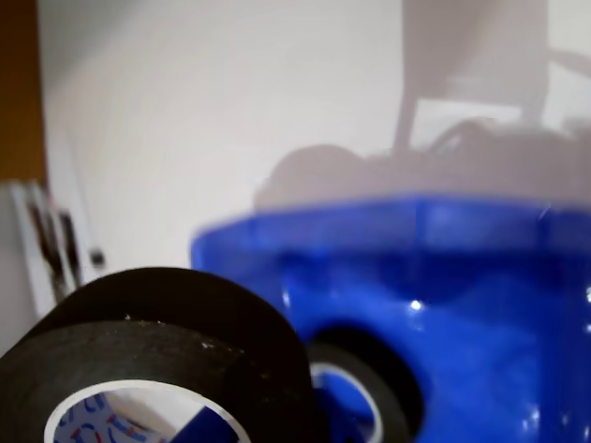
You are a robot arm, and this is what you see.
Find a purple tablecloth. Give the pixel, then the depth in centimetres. Not in this picture.
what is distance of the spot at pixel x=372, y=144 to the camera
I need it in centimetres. Roughly 14.4 cm.
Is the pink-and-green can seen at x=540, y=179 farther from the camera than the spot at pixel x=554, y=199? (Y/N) Not in frame.
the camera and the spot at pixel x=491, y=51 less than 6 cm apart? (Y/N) N.
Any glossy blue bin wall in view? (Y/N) Y.
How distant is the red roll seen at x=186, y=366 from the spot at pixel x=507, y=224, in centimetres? Red roll not visible.
